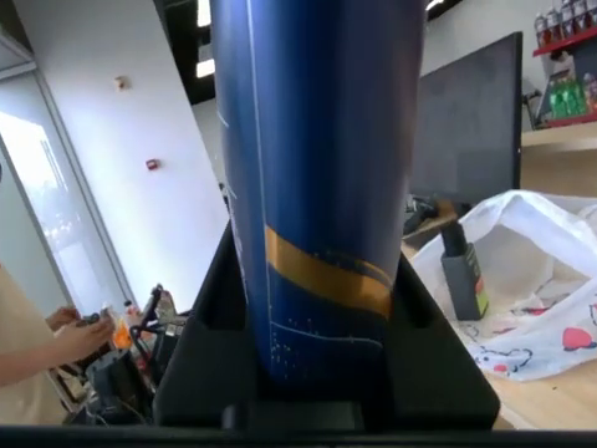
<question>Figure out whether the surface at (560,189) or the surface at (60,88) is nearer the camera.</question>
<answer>I'd say the surface at (560,189).</answer>
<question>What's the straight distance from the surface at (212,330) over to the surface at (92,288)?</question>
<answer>My estimate is 2.97 m.</answer>
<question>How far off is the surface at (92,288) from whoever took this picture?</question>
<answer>2.67 m or so.</answer>
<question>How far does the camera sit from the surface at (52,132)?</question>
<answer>Roughly 2.84 m from the viewpoint.</answer>
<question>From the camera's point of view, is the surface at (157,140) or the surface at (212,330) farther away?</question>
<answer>The surface at (157,140) is farther.</answer>
